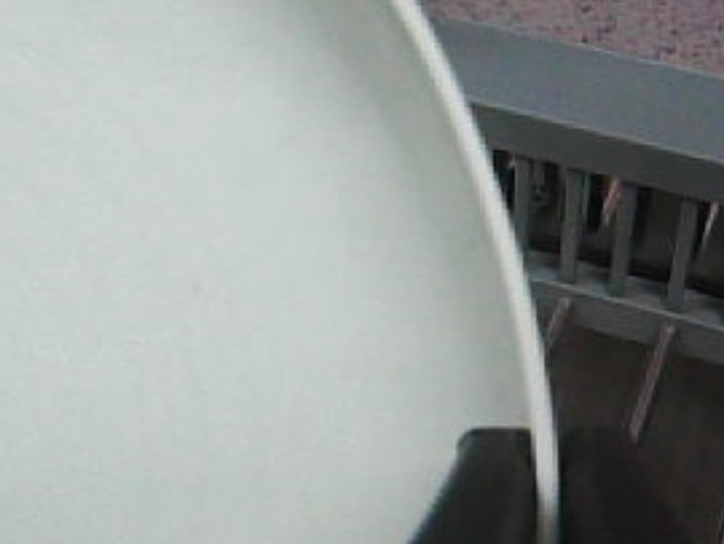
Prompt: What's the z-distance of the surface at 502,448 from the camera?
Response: approx. 0.110 metres

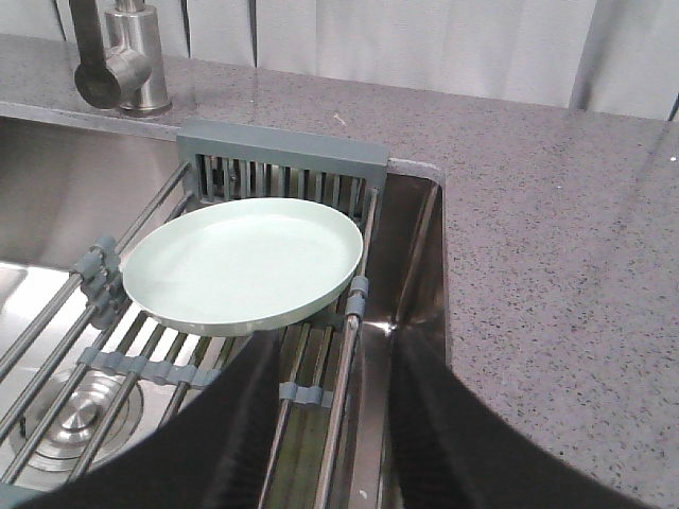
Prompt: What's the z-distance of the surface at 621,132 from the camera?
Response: approx. 0.559 metres

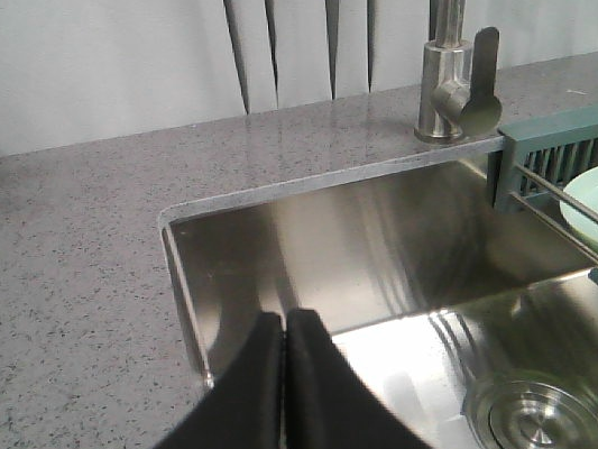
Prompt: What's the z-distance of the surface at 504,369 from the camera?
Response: approx. 0.578 metres

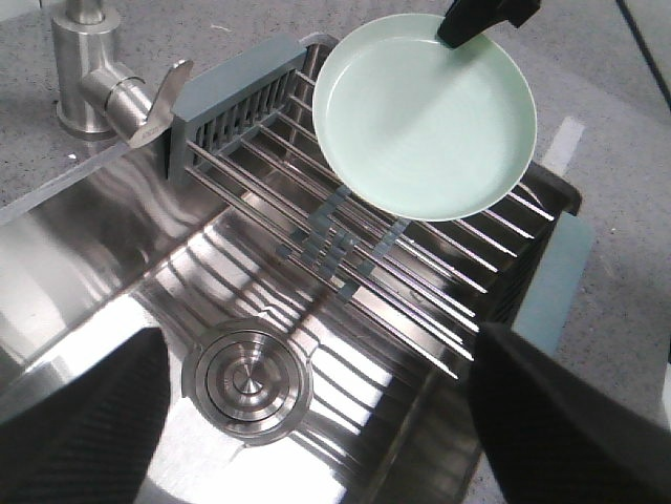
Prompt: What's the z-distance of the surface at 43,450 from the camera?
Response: approx. 0.069 metres

